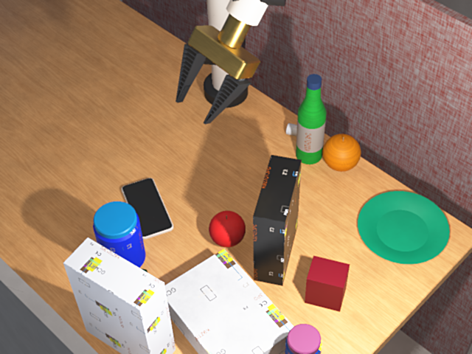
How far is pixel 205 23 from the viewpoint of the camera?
228.9cm

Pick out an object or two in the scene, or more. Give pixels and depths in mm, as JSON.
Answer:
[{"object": "phone", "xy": [148, 207], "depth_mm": 1691}, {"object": "block", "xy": [327, 283], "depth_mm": 1469}]

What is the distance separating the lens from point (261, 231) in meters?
1.444

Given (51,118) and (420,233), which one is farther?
(51,118)

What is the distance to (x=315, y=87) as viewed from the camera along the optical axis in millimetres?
1607

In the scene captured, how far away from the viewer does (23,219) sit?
1690 millimetres

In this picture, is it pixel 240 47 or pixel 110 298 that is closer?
pixel 110 298

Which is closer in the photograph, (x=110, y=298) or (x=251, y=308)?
(x=110, y=298)

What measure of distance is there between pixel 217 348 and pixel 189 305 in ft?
0.340

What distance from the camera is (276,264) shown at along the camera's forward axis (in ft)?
4.967

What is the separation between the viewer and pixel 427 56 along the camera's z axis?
5.675 ft

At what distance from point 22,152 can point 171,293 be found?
0.557 metres

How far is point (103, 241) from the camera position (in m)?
1.507

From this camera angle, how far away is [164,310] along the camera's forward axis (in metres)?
1.357

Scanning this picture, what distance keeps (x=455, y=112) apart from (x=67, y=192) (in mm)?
872

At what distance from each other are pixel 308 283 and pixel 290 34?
784mm

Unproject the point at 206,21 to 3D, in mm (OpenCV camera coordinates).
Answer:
(-83, -444, 2277)

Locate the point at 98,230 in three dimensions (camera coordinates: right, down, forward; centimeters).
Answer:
(-25.8, 10.0, 149.7)
